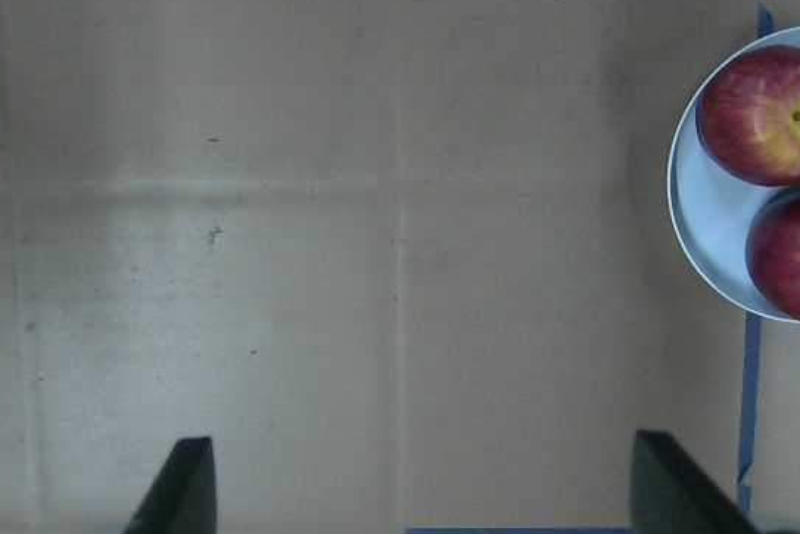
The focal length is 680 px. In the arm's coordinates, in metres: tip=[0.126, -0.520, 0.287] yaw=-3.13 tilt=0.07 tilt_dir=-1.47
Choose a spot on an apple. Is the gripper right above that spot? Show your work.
Apple: at (766, 111)
Going straight down, the gripper lands at: (394, 281)
Gap right in the picture ≈ 0.196 m
Gap up in the picture ≈ 0.097 m
Picture right, in the arm's axes = (cos(yaw), sin(yaw)) = (cos(-3.13), sin(-3.13)) = (-1.000, -0.012)
Picture up, in the arm's axes = (-sin(yaw), cos(yaw)) = (0.012, -1.000)
Move = gap right · picture right + gap up · picture up = 0.196 · (-1.000, -0.012) + 0.097 · (0.012, -1.000) = (-0.195, -0.099) m
Goal = tip + move = (0.126, -0.520) + (-0.195, -0.099) = (-0.069, -0.619) m
Length of the move = √((-0.195)² + (-0.099)²) = 0.219 m
Lined up (within 0.02 m)? 0.219 ≥ 0.02, so no
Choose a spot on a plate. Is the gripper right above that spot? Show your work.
Plate: at (713, 207)
Going straight down, the gripper lands at: (394, 281)
Gap right in the picture ≈ 0.200 m
Gap up in the picture ≈ 0.044 m
Picture right, in the arm's axes = (cos(yaw), sin(yaw)) = (cos(-3.13), sin(-3.13)) = (-1.000, -0.012)
Picture up, in the arm's axes = (-sin(yaw), cos(yaw)) = (0.012, -1.000)
Move = gap right · picture right + gap up · picture up = 0.200 · (-1.000, -0.012) + 0.044 · (0.012, -1.000) = (-0.199, -0.046) m
Goal = tip + move = (0.126, -0.520) + (-0.199, -0.046) = (-0.073, -0.566) m
Length of the move = √((-0.199)² + (-0.046)²) = 0.204 m
Lined up (within 0.02 m)? 0.204 ≥ 0.02, so no
